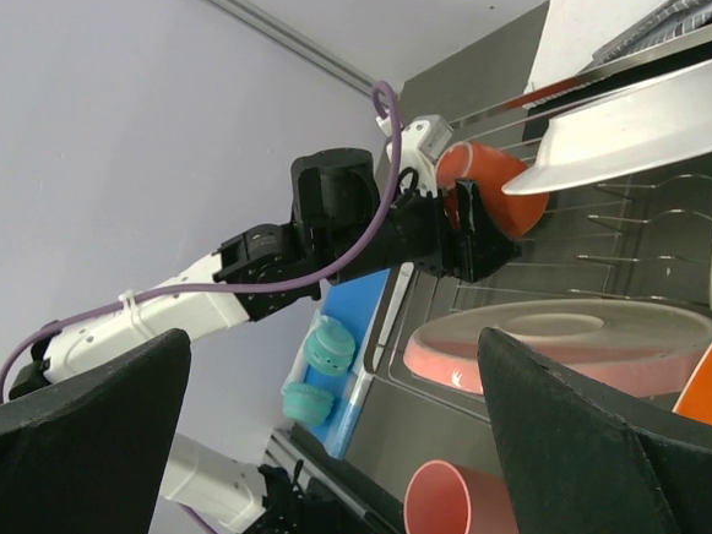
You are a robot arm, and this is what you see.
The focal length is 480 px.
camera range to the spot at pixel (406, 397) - 25.1 in
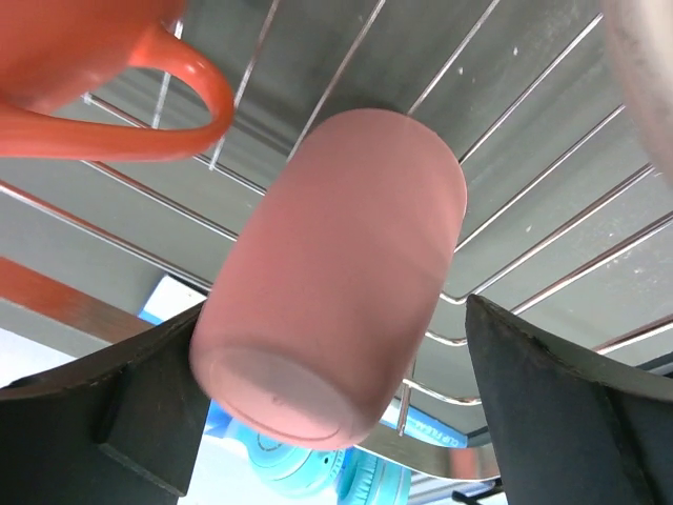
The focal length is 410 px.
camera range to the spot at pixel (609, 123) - 6.7 in
